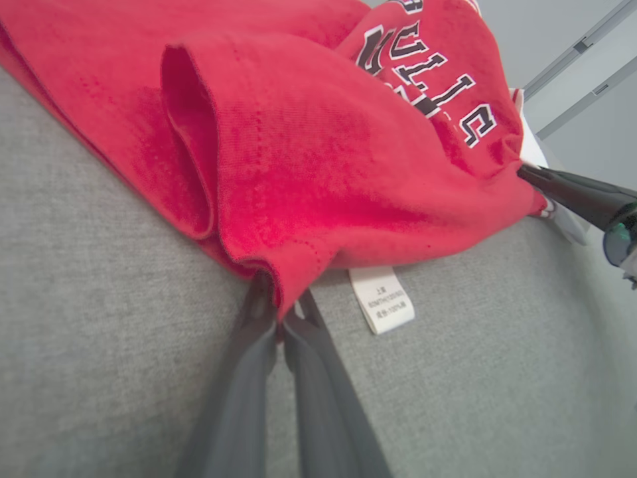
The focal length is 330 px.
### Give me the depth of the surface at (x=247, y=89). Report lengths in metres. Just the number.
0.080

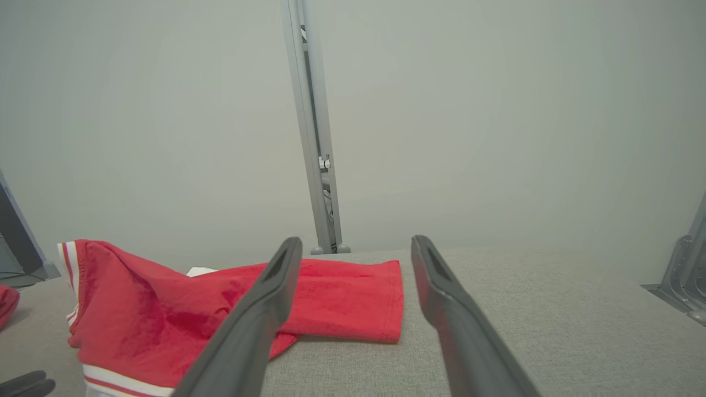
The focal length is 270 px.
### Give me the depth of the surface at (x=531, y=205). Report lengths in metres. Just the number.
0.667

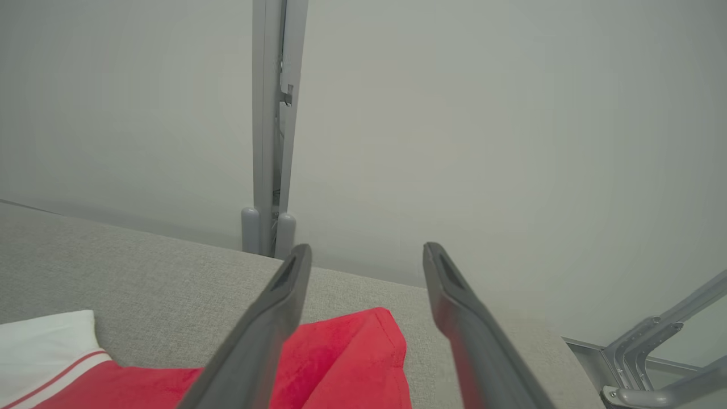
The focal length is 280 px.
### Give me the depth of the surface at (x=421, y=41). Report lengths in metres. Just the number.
0.390

